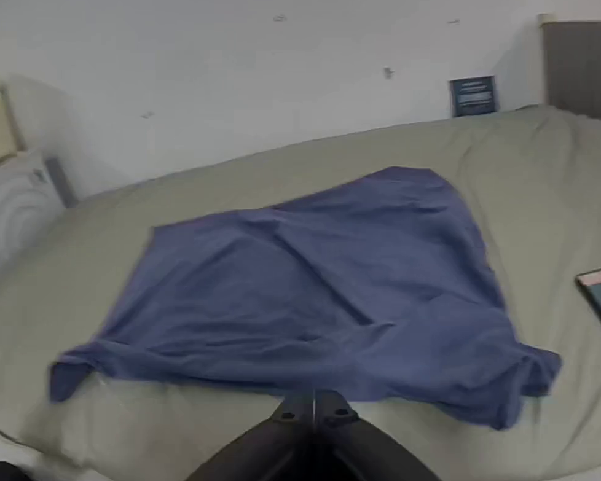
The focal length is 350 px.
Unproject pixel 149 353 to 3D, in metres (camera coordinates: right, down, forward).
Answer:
(-0.187, 0.139, 0.393)

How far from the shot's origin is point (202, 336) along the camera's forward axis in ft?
1.431

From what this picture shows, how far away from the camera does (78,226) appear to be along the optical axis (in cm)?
107.4

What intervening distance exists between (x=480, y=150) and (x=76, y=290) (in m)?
0.957

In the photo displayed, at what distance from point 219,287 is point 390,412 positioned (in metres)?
0.326

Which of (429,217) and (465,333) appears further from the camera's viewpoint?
(429,217)

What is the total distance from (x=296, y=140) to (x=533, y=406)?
1.221m

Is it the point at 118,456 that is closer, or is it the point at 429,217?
the point at 118,456

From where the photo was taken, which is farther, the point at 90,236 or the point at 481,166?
the point at 90,236

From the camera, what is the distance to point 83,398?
14.70 inches

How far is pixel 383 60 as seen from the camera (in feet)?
3.681

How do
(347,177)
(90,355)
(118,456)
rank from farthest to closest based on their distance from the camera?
(347,177) > (90,355) > (118,456)

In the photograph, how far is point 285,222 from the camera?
61.5 centimetres

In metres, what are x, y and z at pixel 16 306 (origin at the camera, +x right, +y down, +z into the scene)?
(-0.698, 0.156, 0.664)

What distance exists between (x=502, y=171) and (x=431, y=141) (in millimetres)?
305

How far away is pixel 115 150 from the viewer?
145.1cm

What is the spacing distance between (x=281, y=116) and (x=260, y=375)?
1121 millimetres

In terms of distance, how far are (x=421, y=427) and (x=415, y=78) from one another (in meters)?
1.191

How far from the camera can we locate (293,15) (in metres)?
1.083

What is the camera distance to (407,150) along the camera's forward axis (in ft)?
2.828

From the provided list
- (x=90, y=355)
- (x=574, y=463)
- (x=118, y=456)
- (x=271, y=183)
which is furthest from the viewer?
(x=271, y=183)

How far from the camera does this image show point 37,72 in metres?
1.283

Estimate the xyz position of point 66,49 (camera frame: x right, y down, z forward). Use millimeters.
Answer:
(-1081, -879, 1217)
